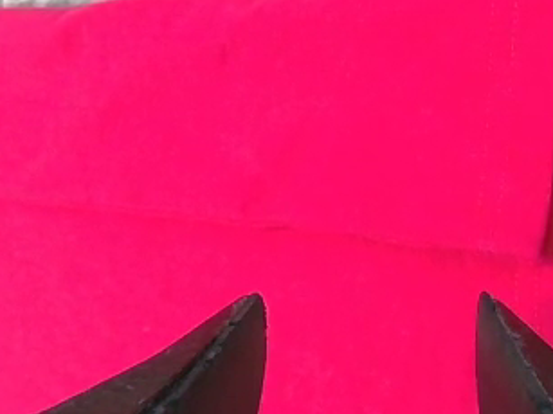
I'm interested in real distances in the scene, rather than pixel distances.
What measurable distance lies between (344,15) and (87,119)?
128 millimetres

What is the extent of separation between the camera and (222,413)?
0.379 feet

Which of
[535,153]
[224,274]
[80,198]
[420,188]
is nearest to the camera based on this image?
[535,153]

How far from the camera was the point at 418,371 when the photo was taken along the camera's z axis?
0.738ft

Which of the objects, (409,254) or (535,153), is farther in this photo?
(409,254)

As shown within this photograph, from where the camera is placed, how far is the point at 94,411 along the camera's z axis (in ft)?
0.298

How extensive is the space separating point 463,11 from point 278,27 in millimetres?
68

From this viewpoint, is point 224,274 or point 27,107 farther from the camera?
point 27,107

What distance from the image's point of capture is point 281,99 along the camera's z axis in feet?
0.799

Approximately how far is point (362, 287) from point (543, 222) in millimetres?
69

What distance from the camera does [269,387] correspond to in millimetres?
262

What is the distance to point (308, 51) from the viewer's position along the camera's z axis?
236 mm

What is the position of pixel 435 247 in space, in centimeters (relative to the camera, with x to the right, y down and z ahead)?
(4.8, 1.2, 21.0)

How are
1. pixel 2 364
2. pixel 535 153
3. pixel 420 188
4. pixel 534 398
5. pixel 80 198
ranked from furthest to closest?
pixel 2 364
pixel 80 198
pixel 420 188
pixel 535 153
pixel 534 398

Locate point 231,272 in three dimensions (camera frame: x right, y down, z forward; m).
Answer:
(-0.016, 0.025, 0.269)

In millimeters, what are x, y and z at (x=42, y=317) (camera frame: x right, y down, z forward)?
(-105, 51, 341)

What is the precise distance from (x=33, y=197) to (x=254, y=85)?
0.132m

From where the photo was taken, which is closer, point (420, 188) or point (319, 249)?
point (420, 188)

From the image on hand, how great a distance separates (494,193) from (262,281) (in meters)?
0.098

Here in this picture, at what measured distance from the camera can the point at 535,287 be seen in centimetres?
19.9

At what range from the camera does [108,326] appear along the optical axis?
314 mm

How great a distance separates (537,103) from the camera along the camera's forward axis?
0.188 meters

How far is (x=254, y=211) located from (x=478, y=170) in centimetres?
8.4
